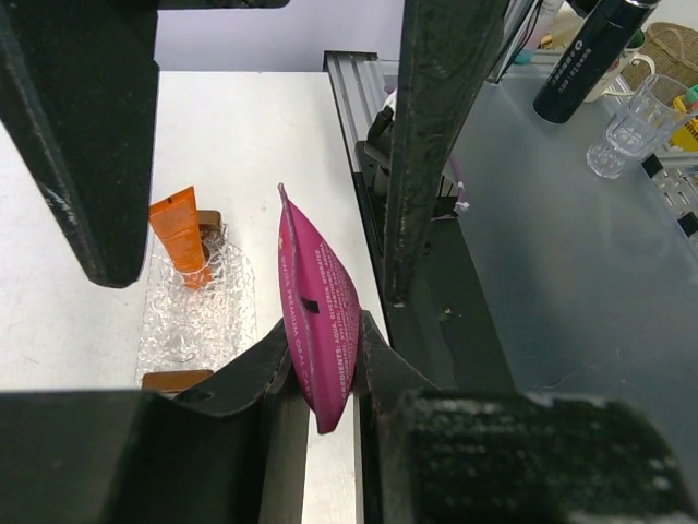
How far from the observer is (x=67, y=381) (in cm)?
42.9

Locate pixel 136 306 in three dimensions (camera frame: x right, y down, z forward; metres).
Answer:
(-0.235, 0.044, 0.476)

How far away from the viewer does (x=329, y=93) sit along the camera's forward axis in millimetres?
692

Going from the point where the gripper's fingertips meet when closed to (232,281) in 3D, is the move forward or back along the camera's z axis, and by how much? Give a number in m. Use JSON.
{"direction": "forward", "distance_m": 0.357}

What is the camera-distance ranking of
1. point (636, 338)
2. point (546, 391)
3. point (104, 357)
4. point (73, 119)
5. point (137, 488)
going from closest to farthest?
1. point (137, 488)
2. point (73, 119)
3. point (104, 357)
4. point (546, 391)
5. point (636, 338)

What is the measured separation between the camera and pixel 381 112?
47.4 cm

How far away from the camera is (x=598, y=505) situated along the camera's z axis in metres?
0.029

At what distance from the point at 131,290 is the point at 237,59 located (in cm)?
41.9

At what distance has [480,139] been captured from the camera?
696 mm

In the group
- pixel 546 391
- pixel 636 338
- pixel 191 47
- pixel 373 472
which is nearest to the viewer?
pixel 373 472

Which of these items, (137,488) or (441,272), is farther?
(441,272)

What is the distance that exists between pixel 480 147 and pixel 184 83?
1.549 ft

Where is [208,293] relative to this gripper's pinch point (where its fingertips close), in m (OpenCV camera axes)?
(-0.154, 0.013, 0.343)

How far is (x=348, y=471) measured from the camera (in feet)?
1.410

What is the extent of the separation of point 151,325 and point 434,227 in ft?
1.237

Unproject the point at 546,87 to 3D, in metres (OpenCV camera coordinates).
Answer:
(0.336, -0.300, 0.713)

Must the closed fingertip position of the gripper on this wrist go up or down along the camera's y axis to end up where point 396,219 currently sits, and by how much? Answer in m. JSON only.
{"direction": "up", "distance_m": 0.026}

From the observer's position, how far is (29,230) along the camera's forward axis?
0.499 meters

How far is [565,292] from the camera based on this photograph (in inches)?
22.78

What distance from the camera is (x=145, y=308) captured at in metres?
0.476

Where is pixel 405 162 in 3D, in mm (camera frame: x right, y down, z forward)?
(10, -19, 77)

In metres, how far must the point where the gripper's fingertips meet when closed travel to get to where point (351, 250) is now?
0.408

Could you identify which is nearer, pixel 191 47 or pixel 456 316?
pixel 456 316

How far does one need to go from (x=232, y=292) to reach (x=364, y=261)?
168mm

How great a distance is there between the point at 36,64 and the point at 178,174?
53.0cm

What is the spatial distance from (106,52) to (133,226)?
0.128ft
